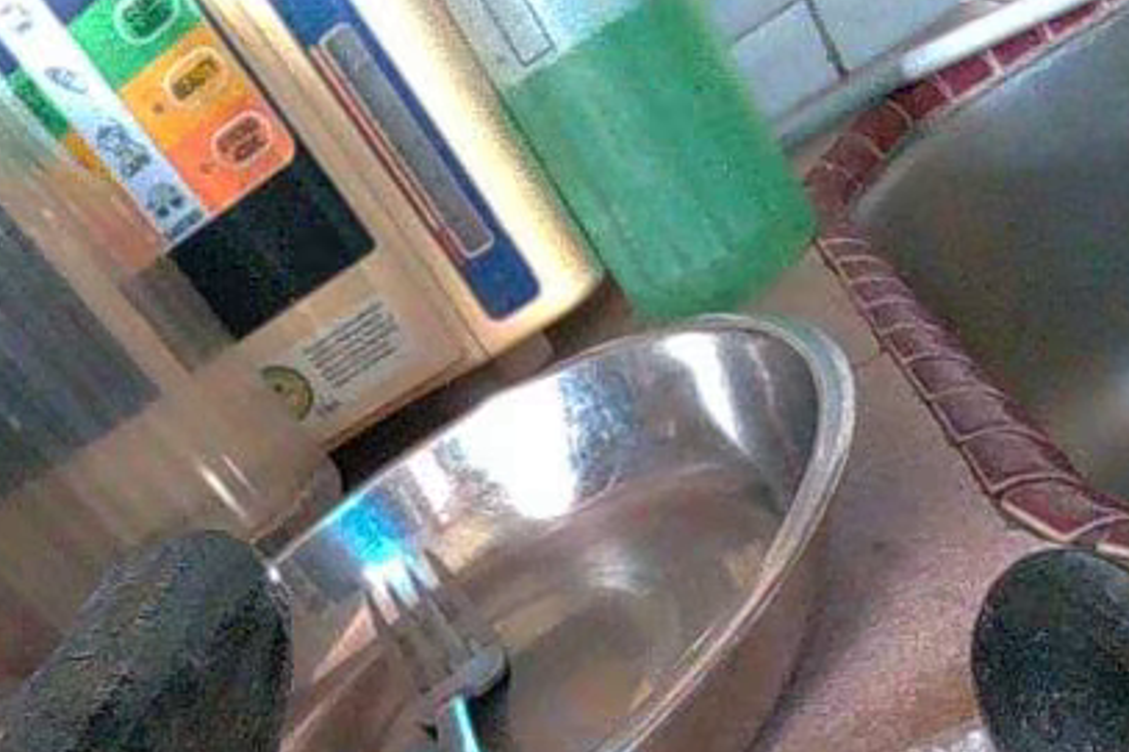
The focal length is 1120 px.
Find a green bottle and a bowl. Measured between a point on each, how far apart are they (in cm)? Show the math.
Green bottle: at (600, 45), depth ≈ 28.3 cm
Bowl: at (625, 509), depth ≈ 23.6 cm
Gap across the image ≈ 11.9 cm
Depth gap = 28.3 - 23.6 = 4.7 cm
Distance = √(gap across the image² + depth gap²) = √(11.9² + 4.7²) = 12.8 cm
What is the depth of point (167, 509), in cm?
30.4
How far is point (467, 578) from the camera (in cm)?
25.3
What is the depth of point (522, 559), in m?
0.25
